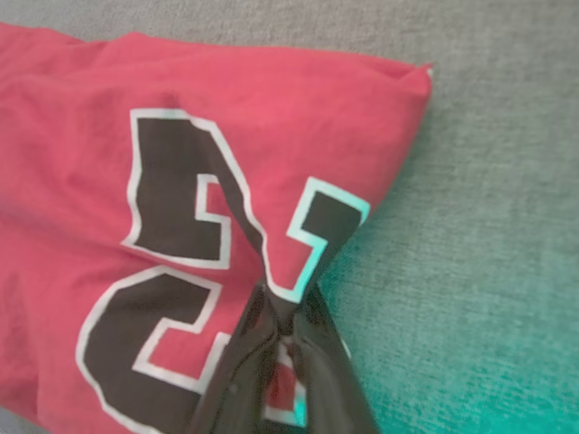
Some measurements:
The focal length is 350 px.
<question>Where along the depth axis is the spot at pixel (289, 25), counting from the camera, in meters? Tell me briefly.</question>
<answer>The spot at pixel (289, 25) lies at roughly 0.122 meters from the camera.</answer>
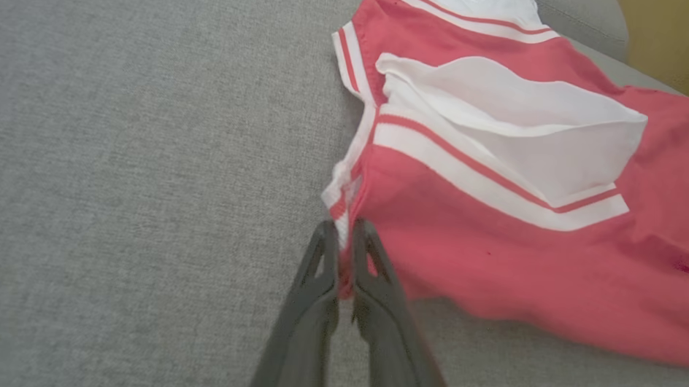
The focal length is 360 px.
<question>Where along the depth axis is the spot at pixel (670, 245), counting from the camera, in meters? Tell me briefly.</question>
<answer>The spot at pixel (670, 245) lies at roughly 0.188 meters from the camera.</answer>
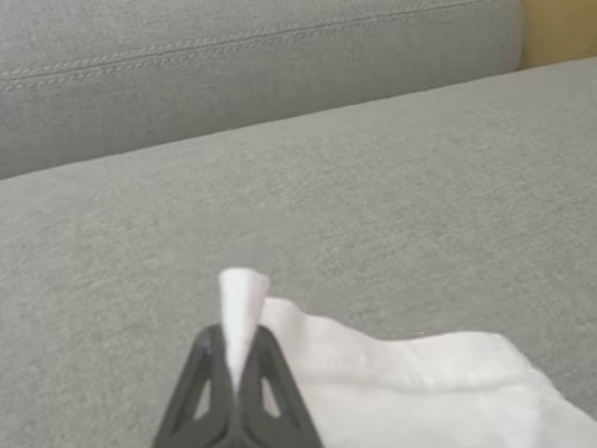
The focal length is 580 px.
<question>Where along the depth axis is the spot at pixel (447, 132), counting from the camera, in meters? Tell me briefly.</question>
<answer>The spot at pixel (447, 132) lies at roughly 0.330 meters from the camera.</answer>
